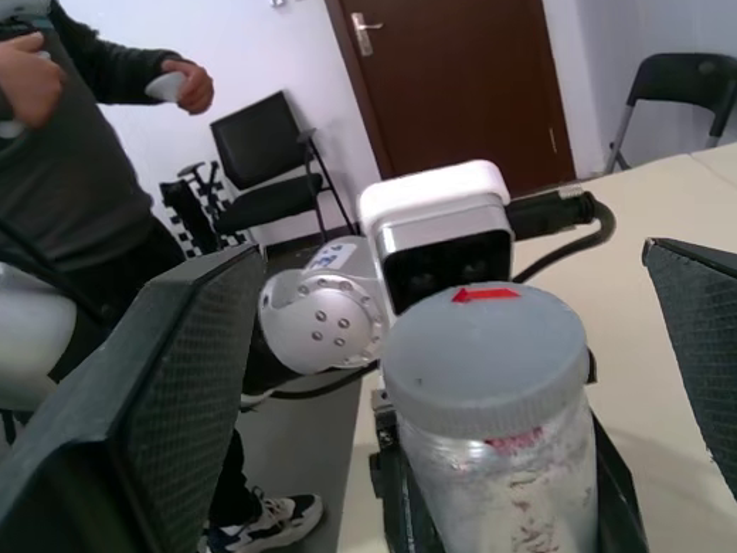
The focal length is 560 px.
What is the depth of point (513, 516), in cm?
12.8
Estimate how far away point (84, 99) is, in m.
0.883
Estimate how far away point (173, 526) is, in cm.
6.5
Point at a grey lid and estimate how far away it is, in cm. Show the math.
Location: (476, 369)
Edge pixels: (384, 373), (585, 348)
Size in the image = √((585 − 384)² + (373 − 348)²) = 203 px
True size ≈ 4.7 cm
Depth = focal length × true size / size in the image = 560 × 4.7 / 203 = 13.0 cm
